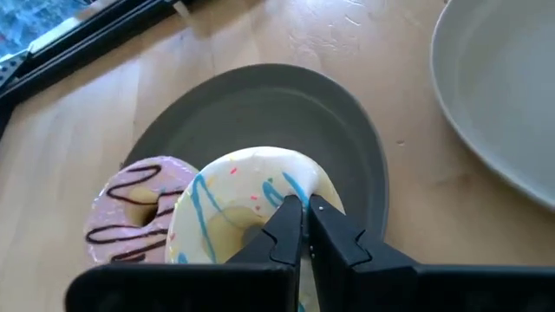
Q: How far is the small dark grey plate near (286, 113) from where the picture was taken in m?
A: About 0.196 metres.
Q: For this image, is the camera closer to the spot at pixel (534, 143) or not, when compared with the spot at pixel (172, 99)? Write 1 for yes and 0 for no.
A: 1
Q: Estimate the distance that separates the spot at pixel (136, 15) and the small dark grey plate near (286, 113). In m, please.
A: About 0.283 metres.
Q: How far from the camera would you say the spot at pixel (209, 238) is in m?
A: About 0.116 metres.
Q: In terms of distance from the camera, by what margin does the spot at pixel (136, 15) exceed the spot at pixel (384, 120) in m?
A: About 0.175 metres.
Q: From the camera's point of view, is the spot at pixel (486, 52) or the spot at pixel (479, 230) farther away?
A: The spot at pixel (486, 52).
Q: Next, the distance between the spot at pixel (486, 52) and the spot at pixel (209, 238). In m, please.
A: About 0.182 metres.
